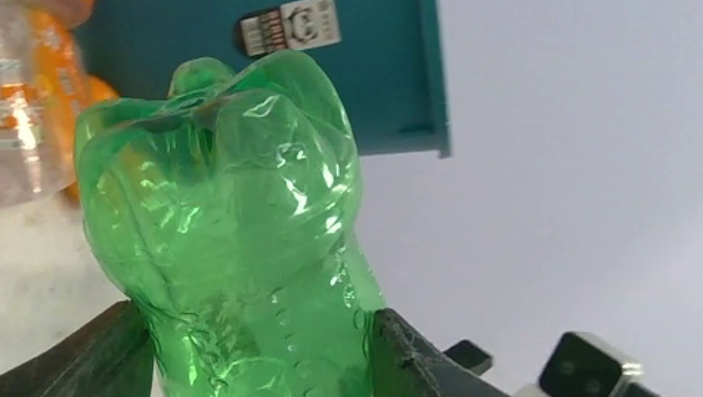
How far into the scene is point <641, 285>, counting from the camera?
I'd say 80.4 centimeters.
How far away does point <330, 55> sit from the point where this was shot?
The depth is 42.2 centimeters.
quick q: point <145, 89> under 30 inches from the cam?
yes
